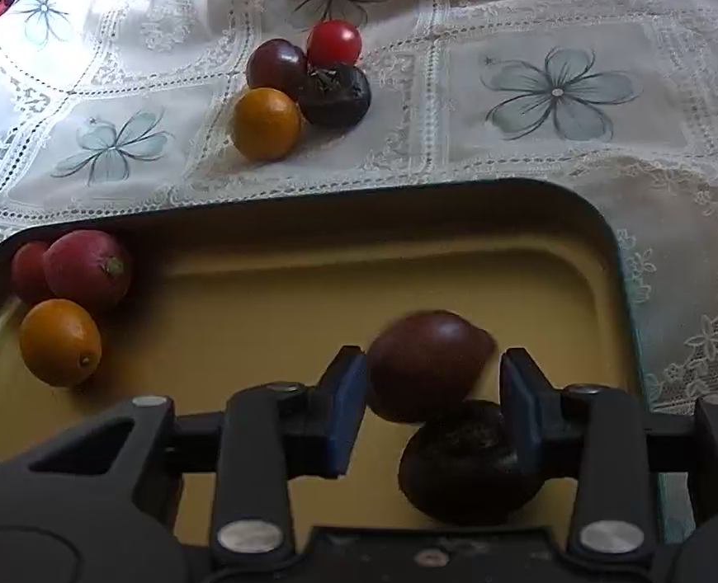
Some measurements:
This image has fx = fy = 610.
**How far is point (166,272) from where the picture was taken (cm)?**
28.6 centimeters

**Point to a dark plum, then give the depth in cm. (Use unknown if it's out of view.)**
(430,367), 13.3 centimeters

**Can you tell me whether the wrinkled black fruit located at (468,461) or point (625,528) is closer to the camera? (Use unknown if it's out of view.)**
point (625,528)

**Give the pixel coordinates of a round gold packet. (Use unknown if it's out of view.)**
unknown

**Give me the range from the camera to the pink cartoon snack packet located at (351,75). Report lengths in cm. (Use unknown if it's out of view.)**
unknown

